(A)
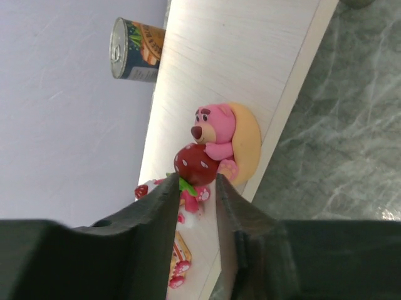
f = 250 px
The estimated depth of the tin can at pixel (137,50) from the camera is 0.294 m.
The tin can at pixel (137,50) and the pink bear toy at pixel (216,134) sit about 0.190 m from each other.
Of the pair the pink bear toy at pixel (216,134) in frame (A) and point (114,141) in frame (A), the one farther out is point (114,141) in frame (A).
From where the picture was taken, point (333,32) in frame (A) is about 0.193 m away.
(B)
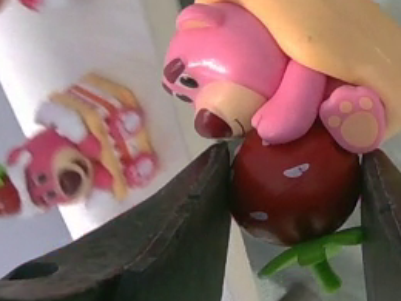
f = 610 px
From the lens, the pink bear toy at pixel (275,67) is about 0.132 m away.
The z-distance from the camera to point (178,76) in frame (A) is 0.273 m.
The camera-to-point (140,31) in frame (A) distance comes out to 0.296 m.
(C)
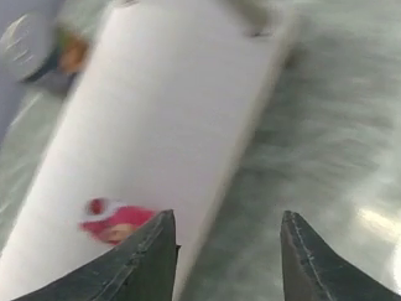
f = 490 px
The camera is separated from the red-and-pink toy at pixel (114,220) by 0.378 m.
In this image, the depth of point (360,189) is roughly 0.392 m.
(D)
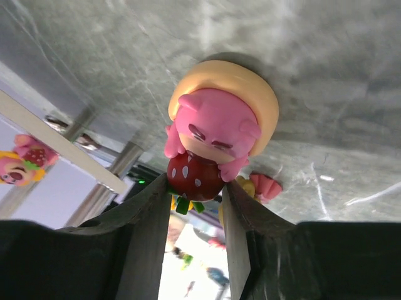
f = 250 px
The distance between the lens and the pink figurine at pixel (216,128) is 0.104 m.
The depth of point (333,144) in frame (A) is 0.197 m.
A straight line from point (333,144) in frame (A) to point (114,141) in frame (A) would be 0.453 m long.
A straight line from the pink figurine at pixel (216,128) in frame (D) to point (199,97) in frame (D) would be 0.016 m long.
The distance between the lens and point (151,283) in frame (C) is 0.110 m.
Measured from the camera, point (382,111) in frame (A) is 0.167 m away.
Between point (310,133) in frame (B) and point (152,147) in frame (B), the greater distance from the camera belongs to point (152,147) in frame (B).
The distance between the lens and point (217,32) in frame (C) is 0.428 m.
